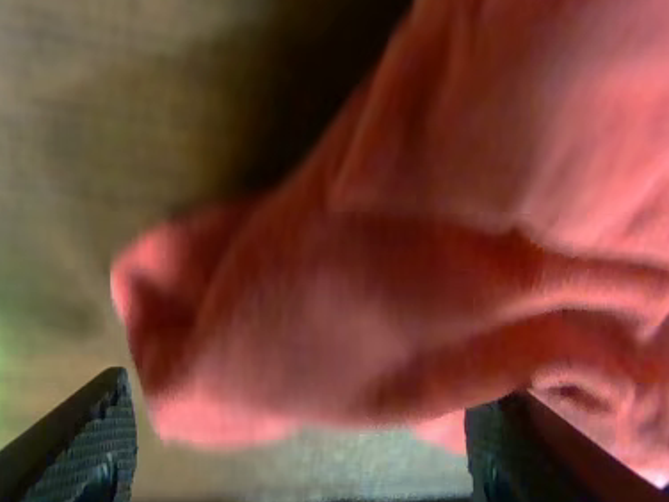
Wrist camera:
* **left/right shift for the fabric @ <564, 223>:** 3.7 centimeters to the right
